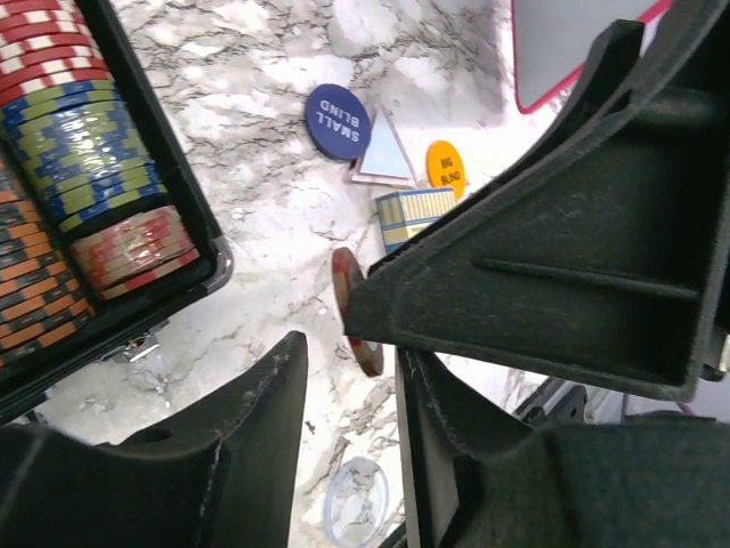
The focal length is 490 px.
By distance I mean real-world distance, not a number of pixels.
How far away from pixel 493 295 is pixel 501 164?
37.6 centimetres

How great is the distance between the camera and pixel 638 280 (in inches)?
4.19

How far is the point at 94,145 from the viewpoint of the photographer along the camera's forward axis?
6.41 inches

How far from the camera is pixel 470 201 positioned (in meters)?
0.16

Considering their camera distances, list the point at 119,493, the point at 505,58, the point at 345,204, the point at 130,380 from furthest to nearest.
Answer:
the point at 505,58 → the point at 345,204 → the point at 130,380 → the point at 119,493

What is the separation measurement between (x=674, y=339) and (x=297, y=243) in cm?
20.6

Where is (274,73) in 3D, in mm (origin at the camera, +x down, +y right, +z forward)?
(-113, -51, 280)

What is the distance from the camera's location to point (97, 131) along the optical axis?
16.4 cm

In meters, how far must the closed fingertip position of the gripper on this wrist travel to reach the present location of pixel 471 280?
0.04

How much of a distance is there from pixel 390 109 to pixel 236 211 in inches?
6.14

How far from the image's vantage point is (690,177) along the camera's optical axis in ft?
0.35

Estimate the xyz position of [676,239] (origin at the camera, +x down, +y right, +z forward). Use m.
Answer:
(-0.008, 0.070, 0.109)

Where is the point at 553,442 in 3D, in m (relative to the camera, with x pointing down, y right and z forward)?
(0.012, 0.013, 0.033)

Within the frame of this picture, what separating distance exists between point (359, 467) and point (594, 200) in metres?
0.23

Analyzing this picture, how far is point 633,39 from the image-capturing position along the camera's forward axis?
5.99 inches

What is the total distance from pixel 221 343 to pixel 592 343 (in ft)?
0.58

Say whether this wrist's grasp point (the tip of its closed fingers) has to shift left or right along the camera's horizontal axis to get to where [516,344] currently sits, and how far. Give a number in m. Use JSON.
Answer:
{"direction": "right", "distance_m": 0.041}

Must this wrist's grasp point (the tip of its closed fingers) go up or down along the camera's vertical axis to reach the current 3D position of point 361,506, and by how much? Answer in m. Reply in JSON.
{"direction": "down", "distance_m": 0.118}

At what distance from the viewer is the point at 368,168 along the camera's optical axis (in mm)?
322

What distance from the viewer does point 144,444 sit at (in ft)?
0.22

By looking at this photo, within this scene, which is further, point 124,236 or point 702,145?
point 124,236

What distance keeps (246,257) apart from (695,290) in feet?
0.66

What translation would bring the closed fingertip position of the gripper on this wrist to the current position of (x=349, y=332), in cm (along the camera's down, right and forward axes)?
(-0.5, -0.1, -1.9)

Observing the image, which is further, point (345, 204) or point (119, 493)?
point (345, 204)

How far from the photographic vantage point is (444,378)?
0.339ft

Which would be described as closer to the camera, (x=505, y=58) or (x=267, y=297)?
(x=267, y=297)

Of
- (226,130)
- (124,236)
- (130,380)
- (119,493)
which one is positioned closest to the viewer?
(119,493)
